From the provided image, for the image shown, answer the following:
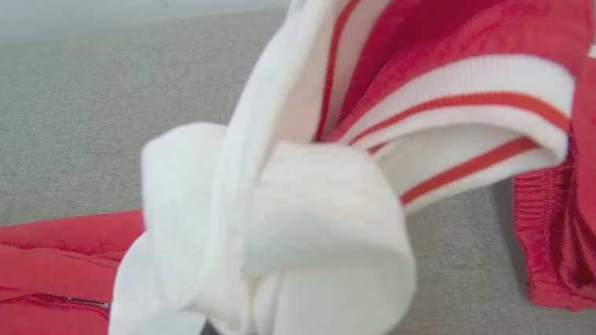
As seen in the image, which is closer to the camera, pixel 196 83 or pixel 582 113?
pixel 582 113

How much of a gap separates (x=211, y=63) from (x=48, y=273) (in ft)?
0.647

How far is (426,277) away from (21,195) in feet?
0.901

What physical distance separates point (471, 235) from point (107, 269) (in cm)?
19.7

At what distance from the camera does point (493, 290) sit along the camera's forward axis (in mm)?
208

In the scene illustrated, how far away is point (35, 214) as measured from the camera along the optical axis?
259 millimetres

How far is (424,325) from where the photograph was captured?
200 mm

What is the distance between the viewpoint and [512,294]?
0.676ft

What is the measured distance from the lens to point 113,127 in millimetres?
292

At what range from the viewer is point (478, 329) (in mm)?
199

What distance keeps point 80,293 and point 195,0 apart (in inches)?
18.29

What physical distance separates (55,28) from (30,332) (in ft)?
1.758

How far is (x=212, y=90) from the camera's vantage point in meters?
0.301

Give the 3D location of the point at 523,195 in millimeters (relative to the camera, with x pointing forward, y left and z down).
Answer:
(200, -114, 14)

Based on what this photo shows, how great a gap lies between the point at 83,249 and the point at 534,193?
0.781ft

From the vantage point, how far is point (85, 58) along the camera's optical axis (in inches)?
14.11

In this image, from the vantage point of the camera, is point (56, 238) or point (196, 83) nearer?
point (56, 238)

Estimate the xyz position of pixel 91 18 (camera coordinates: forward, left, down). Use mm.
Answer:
(575, 309, -223)

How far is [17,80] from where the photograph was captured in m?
0.356

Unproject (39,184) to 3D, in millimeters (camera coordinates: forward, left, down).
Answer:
(272, 185, 13)

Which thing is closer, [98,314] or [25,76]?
[98,314]
